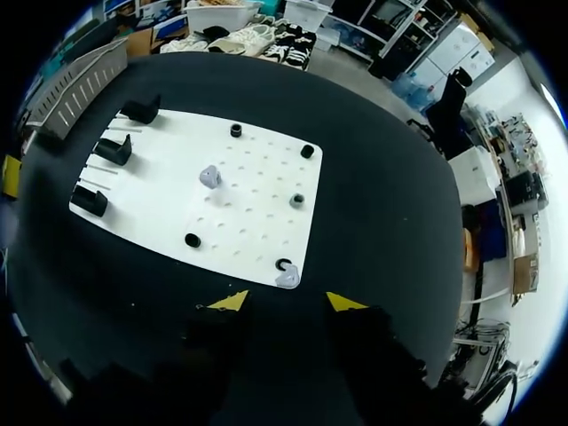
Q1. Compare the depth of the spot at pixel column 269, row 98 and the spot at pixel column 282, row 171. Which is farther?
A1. the spot at pixel column 269, row 98

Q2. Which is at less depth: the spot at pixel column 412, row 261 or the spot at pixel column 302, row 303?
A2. the spot at pixel column 302, row 303

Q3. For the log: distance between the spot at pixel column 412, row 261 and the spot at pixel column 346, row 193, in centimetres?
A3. 14 cm

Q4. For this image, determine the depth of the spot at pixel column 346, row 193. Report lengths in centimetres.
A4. 21 cm

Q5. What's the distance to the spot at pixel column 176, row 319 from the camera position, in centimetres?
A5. 13 cm

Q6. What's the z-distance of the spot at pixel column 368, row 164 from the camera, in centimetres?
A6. 23 cm

